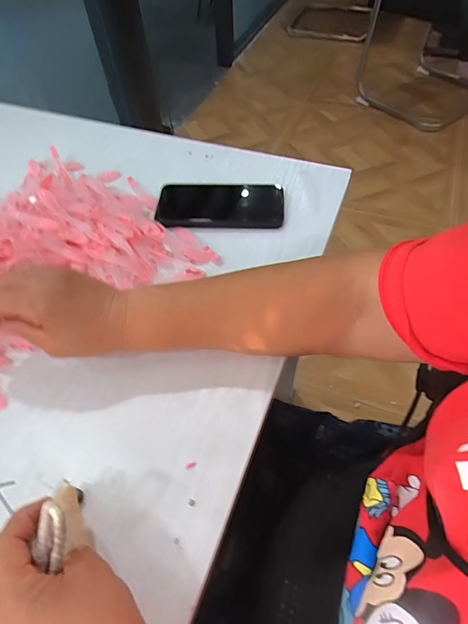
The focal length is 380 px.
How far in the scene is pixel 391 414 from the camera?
102.7cm

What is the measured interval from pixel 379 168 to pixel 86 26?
1410mm

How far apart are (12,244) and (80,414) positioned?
20.7cm

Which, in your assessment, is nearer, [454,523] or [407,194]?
[454,523]

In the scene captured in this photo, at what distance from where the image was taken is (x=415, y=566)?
0.722 ft

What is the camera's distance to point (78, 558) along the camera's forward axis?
23.5 cm

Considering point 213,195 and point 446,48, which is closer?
point 213,195

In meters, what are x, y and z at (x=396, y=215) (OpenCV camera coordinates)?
(0.593, -0.352, 1.394)

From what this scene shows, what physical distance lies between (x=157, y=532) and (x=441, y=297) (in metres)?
0.260

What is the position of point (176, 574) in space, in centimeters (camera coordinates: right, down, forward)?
(-4.0, 18.4, 27.0)

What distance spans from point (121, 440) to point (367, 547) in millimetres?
209

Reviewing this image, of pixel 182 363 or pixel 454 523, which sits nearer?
pixel 454 523

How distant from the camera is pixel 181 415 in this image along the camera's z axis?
0.337 metres

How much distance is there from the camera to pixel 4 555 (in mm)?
222

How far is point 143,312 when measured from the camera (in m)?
0.324

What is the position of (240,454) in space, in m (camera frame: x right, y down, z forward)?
(0.006, 0.119, 0.321)

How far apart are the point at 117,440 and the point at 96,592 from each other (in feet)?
0.391

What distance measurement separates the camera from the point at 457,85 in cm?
168.7

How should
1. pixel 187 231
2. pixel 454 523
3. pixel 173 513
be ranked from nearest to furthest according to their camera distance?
pixel 454 523, pixel 173 513, pixel 187 231

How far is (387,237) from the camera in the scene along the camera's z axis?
1.429m

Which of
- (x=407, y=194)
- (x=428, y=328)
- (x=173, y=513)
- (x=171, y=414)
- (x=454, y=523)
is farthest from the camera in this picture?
(x=407, y=194)

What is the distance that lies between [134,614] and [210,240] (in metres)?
0.354

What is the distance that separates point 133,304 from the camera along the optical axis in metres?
0.327
